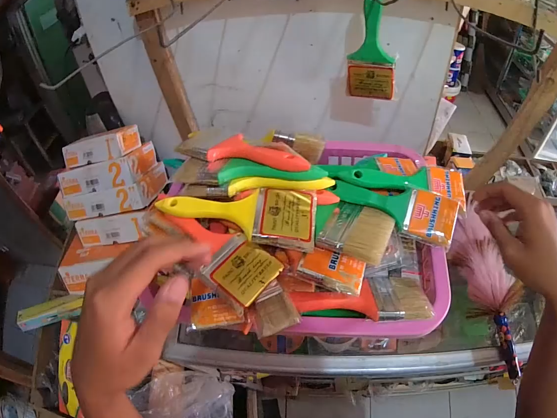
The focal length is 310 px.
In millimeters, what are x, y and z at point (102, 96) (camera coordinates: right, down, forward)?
(-431, -271, 609)

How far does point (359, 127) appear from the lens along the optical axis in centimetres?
58.2

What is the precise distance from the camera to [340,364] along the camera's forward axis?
41.4 centimetres

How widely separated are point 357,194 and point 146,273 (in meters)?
0.284

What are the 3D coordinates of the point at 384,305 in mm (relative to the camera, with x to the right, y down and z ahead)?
(116, 106, 310)

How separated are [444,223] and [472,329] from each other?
1.110ft

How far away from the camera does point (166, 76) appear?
0.514 m

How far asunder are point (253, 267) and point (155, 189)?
1.338 ft

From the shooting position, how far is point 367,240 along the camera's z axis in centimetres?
33.6

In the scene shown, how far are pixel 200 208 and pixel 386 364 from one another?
34.6cm

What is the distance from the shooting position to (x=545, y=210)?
0.205 meters

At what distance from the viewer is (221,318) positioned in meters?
0.312

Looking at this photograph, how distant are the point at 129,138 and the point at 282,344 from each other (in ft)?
1.729

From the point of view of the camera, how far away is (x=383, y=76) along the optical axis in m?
0.415

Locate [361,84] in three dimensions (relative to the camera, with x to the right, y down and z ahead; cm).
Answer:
(12.1, -19.7, 43.7)

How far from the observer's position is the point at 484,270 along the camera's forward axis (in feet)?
1.380

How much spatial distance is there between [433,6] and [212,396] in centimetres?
89.0

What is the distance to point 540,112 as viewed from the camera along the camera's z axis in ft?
1.380
